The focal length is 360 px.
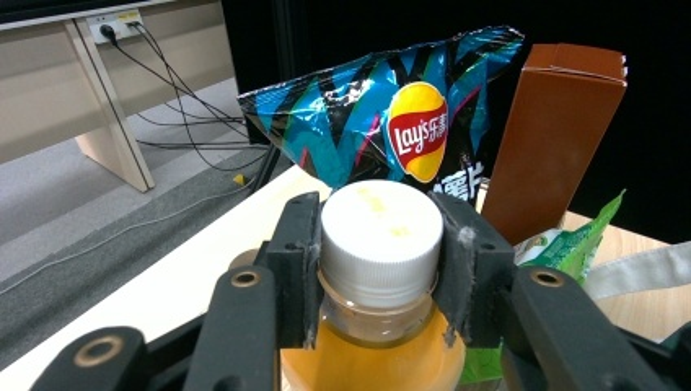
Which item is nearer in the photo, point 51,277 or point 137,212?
point 51,277

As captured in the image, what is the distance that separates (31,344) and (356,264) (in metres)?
1.35

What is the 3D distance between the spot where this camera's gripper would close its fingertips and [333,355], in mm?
46

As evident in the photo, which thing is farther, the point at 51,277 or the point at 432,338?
the point at 51,277

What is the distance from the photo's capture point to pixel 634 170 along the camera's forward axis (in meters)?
0.88

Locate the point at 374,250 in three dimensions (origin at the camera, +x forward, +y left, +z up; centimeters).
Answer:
(6.7, -0.5, -1.0)

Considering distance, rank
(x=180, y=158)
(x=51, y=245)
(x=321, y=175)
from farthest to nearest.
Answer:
(x=180, y=158), (x=51, y=245), (x=321, y=175)

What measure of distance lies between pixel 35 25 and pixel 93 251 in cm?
72.9

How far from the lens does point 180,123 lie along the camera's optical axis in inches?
76.96

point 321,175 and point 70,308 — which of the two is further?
point 70,308

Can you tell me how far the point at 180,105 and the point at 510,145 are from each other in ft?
6.46

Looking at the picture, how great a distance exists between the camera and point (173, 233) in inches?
51.68

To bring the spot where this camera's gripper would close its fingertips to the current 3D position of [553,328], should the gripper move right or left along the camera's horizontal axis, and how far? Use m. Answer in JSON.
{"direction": "right", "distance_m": 0.023}

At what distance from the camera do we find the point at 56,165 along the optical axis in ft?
5.47

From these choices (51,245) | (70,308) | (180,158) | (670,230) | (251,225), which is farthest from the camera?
(180,158)

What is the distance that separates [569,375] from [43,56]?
57.09 inches

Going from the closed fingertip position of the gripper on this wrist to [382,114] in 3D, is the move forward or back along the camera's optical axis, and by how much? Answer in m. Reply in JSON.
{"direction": "forward", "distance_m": 0.071}

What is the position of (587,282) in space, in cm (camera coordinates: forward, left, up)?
(24.5, -16.9, -6.1)

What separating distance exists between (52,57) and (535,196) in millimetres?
1391

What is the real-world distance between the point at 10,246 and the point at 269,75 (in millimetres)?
1114

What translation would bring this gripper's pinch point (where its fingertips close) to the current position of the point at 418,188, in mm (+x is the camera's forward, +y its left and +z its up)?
(84, -31, 12)

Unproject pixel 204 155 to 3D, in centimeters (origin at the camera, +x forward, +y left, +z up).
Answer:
(172.5, 69.0, 19.6)

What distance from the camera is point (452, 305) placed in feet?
0.25

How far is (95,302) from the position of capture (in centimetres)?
109.7

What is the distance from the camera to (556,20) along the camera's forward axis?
31.47 inches

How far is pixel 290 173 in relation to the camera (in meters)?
0.46

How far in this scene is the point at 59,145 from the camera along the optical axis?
1806 mm
